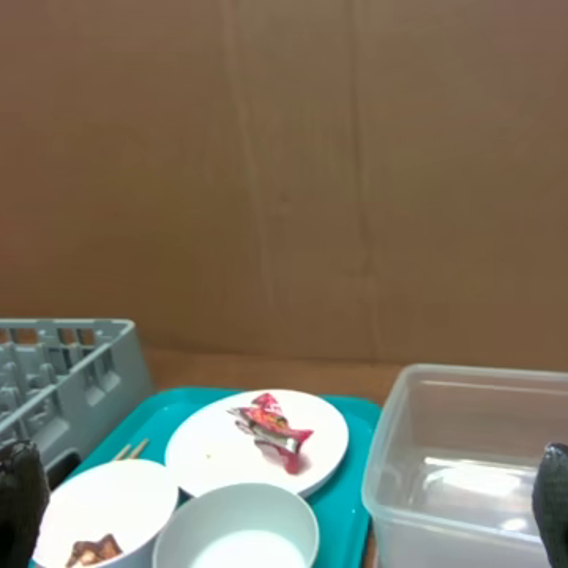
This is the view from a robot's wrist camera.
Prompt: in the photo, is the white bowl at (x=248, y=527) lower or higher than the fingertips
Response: Lower

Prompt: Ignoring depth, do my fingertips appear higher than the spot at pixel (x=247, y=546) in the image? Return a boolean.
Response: True

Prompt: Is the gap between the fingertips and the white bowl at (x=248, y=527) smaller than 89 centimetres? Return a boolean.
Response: True

